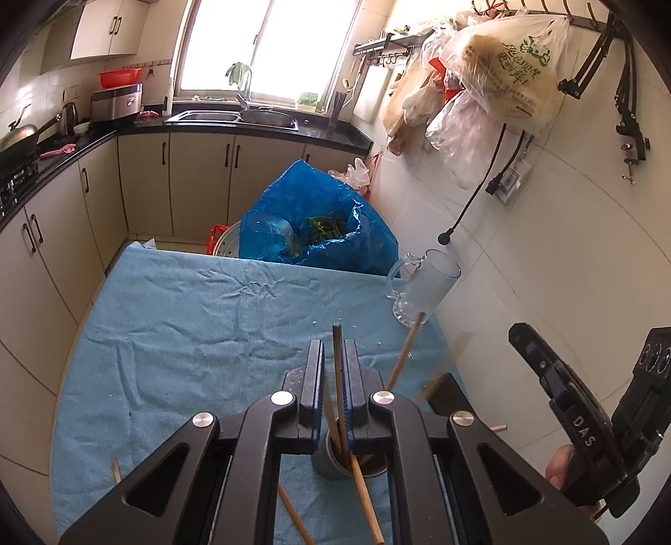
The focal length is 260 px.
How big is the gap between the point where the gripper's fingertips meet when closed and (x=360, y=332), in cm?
34.2

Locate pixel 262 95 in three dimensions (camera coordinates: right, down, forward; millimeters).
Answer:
(-493, -1299, 1416)

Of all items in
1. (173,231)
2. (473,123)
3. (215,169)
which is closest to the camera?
(473,123)

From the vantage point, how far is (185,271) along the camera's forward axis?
438 millimetres

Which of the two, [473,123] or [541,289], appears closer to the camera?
[541,289]

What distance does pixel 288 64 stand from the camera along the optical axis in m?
1.29

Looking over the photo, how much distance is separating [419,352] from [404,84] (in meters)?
1.00

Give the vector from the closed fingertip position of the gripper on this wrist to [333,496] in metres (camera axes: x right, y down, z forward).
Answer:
(0.001, 0.245, 0.116)

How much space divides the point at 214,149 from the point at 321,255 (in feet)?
3.24

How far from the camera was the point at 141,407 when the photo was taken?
0.25 m

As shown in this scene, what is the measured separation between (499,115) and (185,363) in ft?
2.40

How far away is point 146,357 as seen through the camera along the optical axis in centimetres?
29.9

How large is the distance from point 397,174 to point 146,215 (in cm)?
145.2

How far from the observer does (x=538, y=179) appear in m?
0.39

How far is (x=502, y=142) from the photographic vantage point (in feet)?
1.50

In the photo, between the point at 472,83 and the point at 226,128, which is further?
the point at 226,128

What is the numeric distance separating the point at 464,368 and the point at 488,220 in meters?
0.38

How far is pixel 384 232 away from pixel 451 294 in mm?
267

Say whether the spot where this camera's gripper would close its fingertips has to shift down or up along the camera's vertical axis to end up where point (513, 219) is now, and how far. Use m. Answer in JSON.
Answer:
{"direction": "up", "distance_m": 0.172}

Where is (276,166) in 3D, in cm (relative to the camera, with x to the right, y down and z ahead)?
(-30.0, -60.3, 124.3)

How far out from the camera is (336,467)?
0.684 feet

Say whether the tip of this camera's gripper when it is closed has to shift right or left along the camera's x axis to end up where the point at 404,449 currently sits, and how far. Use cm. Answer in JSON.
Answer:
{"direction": "right", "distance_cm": 1.9}

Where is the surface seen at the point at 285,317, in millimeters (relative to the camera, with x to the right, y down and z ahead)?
(-82, 65, 439)

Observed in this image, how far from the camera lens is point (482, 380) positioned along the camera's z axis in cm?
50.5

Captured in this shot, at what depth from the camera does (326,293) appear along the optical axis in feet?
1.68

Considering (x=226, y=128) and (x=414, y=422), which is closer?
(x=414, y=422)

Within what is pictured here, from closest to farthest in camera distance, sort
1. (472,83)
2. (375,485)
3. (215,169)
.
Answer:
(375,485) → (472,83) → (215,169)
